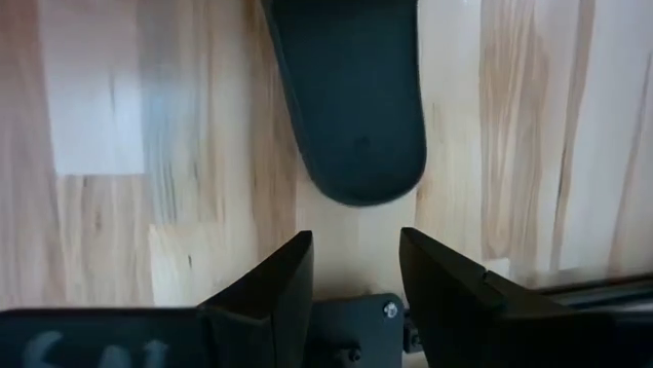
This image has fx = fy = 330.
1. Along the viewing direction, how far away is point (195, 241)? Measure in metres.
0.21 metres.
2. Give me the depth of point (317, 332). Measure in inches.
8 inches.
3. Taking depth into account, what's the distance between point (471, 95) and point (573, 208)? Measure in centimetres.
15 centimetres.
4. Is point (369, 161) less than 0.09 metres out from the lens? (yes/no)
No.
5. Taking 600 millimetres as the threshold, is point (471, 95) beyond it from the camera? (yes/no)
No.
